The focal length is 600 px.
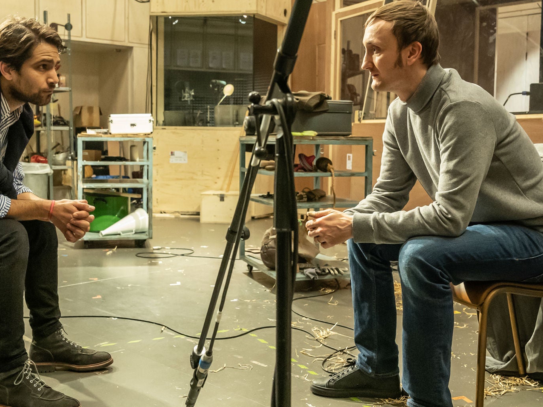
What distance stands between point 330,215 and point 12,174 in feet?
4.02

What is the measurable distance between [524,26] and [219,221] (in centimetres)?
333

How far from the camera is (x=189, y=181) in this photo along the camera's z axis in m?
6.64

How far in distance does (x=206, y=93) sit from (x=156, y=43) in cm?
80

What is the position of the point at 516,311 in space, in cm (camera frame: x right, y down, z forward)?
(89, 39, 224)

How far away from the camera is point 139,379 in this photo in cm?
214

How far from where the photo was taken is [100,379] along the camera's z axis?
7.05ft

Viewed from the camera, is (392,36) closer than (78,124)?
Yes

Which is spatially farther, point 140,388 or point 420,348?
point 140,388

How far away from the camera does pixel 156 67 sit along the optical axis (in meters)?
6.85

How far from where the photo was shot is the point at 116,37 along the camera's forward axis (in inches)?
337

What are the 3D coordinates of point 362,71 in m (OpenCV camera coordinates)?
(0.95, -1.40, 6.39)

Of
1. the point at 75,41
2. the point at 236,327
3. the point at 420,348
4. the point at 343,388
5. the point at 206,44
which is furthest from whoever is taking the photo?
the point at 75,41

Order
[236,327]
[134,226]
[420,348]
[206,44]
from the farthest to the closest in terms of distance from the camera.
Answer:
[206,44] > [134,226] > [236,327] > [420,348]

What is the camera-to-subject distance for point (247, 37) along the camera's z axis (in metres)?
6.72

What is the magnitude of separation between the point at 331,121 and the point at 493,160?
188cm

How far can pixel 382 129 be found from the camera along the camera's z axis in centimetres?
538

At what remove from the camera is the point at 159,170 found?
6645 millimetres

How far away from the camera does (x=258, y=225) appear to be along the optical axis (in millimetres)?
6324

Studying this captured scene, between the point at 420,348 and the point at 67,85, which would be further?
the point at 67,85

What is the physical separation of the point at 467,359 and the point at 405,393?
0.47 metres

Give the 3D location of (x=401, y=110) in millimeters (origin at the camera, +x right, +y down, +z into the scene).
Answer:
(430, -309, 2014)

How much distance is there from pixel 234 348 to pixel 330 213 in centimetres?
97
